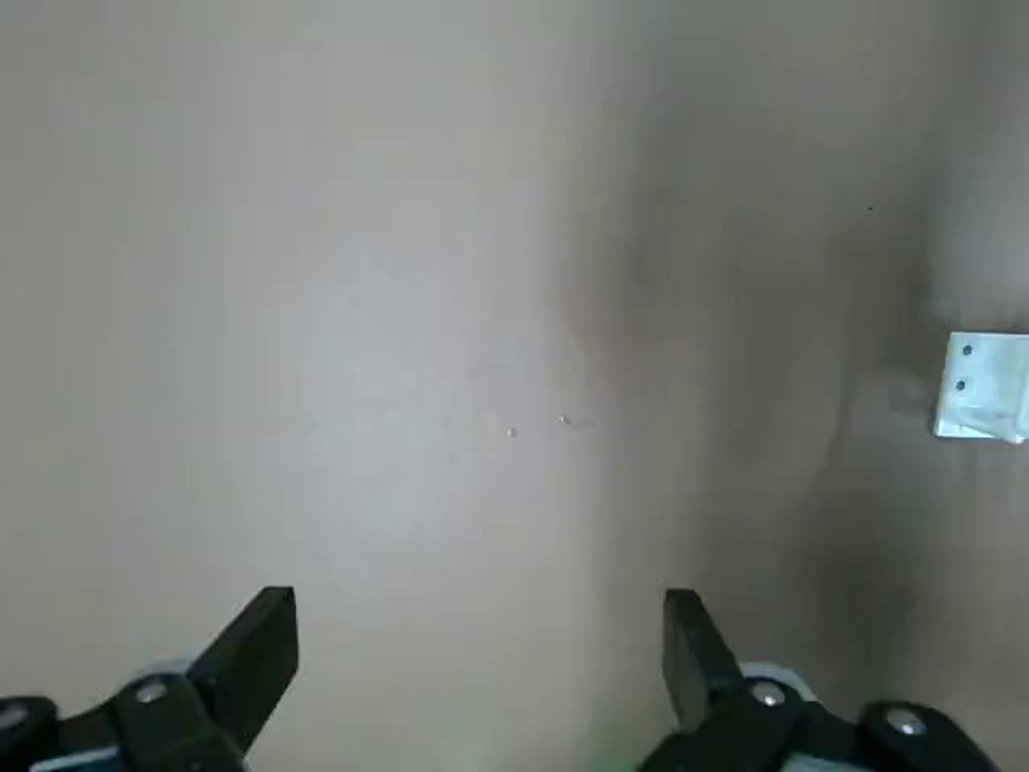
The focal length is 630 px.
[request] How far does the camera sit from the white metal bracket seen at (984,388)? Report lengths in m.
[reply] About 0.573m.
